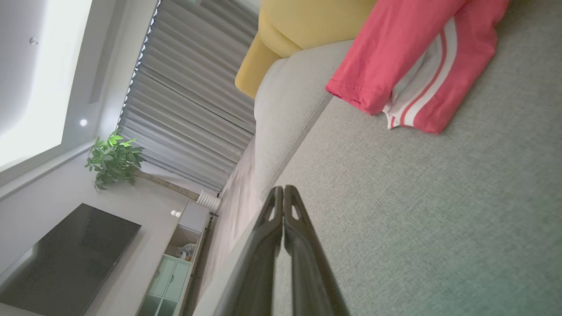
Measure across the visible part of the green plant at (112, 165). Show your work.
Actual size ≈ 74.7 cm
Opposite edges: (103, 189), (123, 139)
Size in the image = √((123 - 103)² + (189 - 139)²) = 54 px
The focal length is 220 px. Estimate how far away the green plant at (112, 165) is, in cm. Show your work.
Depth = focal length × actual size / size in the image = 220 × 74.7 / 54 = 304.3 cm
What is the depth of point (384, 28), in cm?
20.7
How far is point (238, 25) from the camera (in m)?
3.01
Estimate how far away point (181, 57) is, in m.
3.12
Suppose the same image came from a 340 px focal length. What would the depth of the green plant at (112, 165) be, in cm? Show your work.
Depth = focal length × actual size / size in the image = 340 × 74.7 / 54 = 470.3 cm
